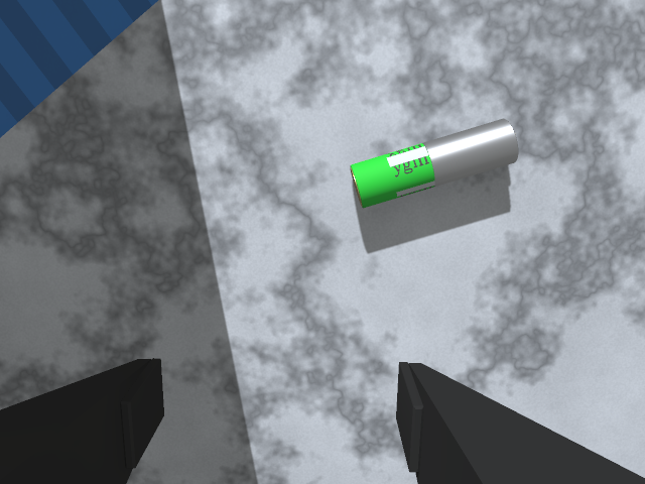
Work out how far the spot at pixel (540,5) is from the camera's viewpoint. Measure in centimetres.
Answer:
15.5
Is the battery at (434,162) at a shallower depth than the spot at pixel (641,335)?
Answer:
yes
what's the real distance the spot at pixel (540,5) to the battery at (434,162)
Measure in centimetres.
Answer:
6.0
Tell me the distance from the viewpoint to the spot at pixel (33,393). Measure in centimetres.
Answer:
18.0
Camera-to-spot at pixel (181,161) range, in centimetres?
Answer:
16.4
Quick sanity check: the spot at pixel (165,160) more than 30 centimeters out from the camera?
Answer:
no
Tell me the distance from the viewpoint to the spot at pixel (138,70). Measure in centimetres.
Answer:
15.8
